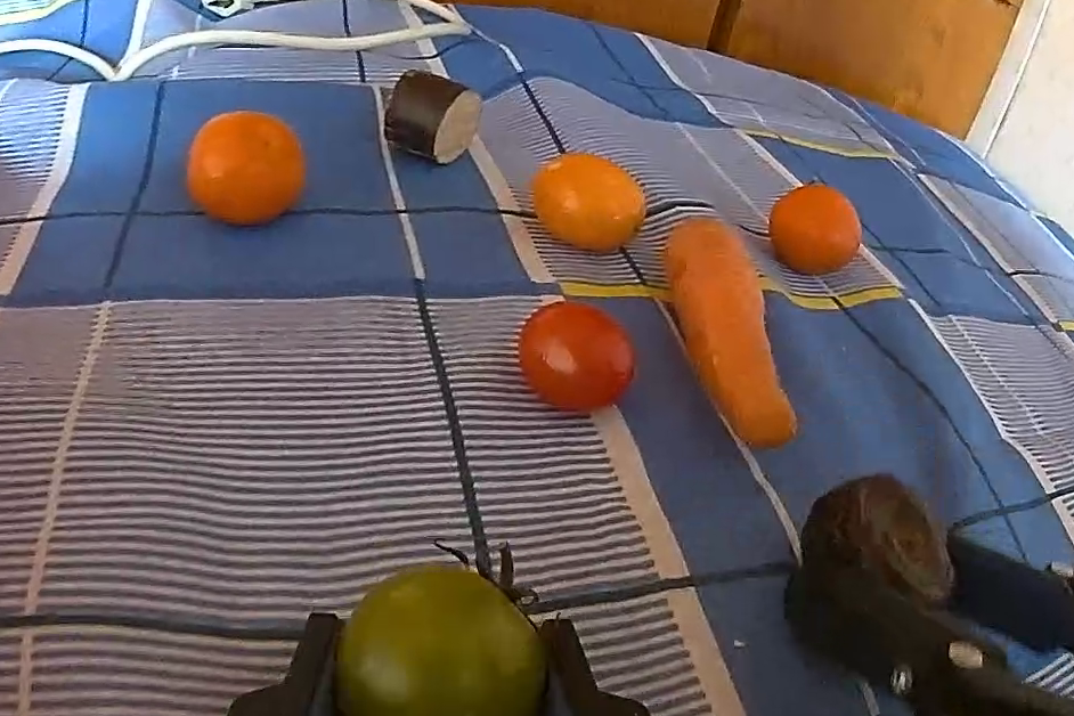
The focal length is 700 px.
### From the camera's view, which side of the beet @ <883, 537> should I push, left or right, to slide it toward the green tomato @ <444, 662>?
Right

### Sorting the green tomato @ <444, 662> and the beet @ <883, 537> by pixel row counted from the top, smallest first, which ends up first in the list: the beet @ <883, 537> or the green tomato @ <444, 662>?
The beet

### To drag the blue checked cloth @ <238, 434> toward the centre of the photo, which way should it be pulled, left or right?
Right

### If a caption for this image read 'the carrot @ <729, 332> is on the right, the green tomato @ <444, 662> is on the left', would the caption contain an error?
No

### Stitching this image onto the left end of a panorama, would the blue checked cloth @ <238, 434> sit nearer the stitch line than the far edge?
No

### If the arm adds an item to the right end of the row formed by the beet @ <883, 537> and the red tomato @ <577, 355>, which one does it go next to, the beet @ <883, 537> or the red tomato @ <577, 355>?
The beet

